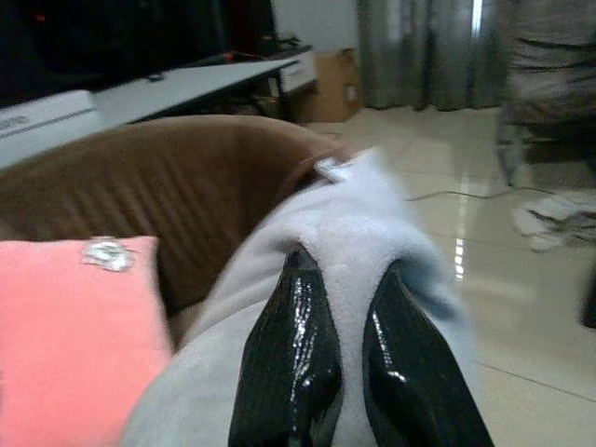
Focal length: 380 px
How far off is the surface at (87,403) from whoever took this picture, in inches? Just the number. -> 17.6
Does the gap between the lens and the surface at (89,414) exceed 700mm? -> no
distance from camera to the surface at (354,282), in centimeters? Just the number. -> 7.4
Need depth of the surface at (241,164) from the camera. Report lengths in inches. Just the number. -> 29.4
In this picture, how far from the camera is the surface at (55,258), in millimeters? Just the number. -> 565
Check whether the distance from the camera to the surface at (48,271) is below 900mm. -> yes
